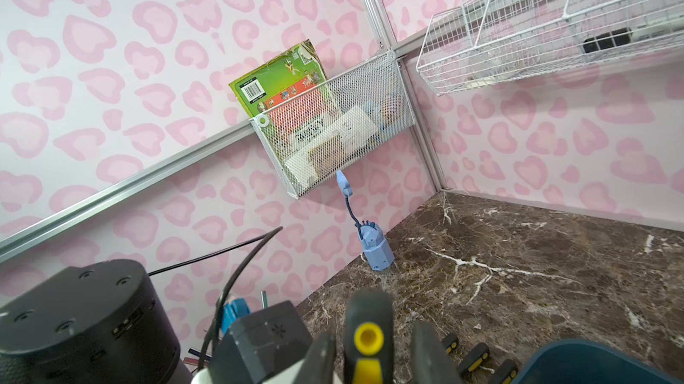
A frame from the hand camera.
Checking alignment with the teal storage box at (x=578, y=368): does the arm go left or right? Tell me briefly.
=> Right for the teal storage box.
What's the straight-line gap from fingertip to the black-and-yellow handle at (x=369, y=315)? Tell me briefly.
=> I'd put it at 17 mm.
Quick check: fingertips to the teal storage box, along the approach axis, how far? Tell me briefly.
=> Something like 124 mm.
